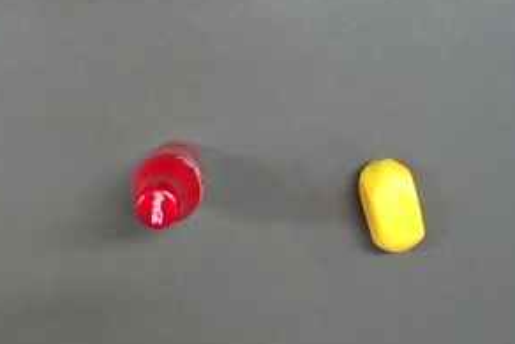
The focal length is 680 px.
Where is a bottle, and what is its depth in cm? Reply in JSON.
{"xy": [168, 184], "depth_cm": 50.9}
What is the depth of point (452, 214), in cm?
61.9
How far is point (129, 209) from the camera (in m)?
0.616
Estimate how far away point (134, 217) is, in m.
0.618
